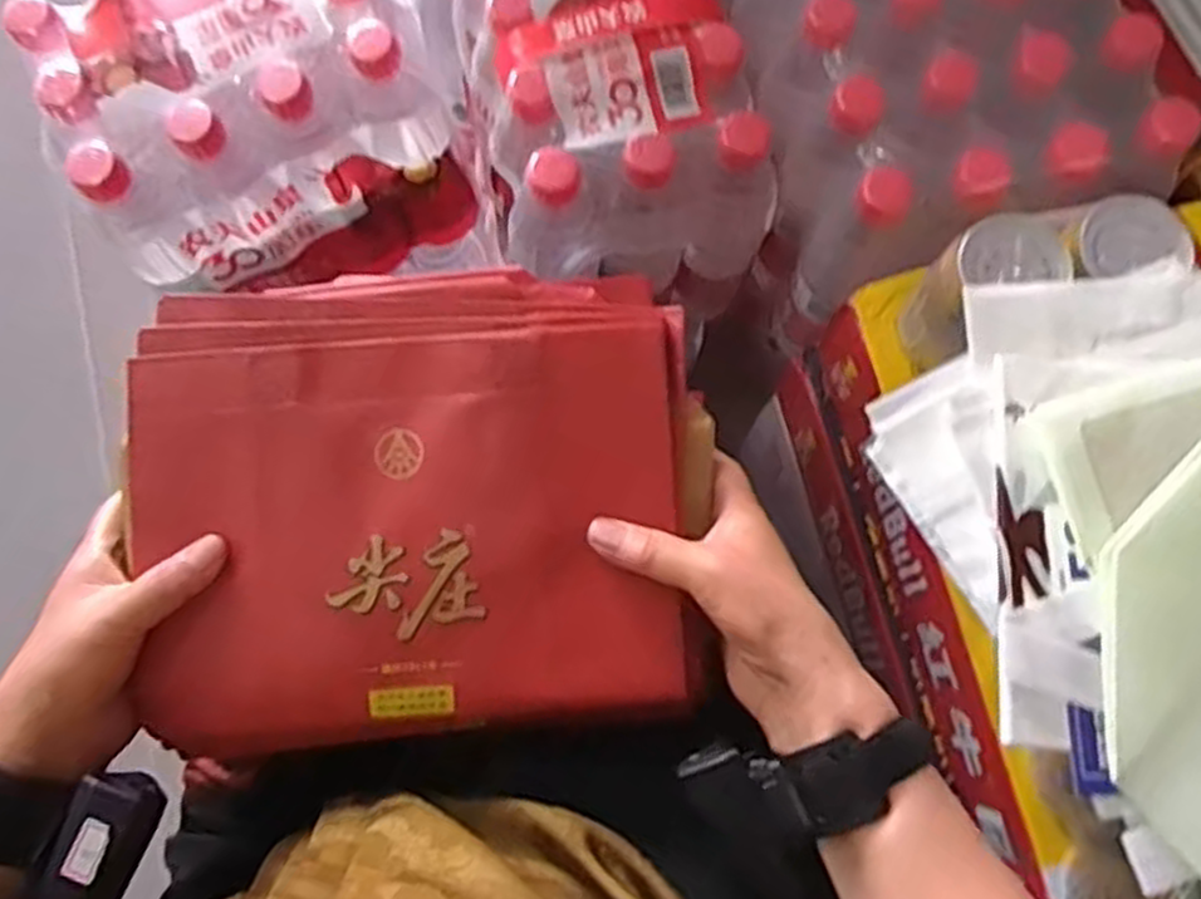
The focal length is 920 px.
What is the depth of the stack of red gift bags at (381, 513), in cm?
43.6
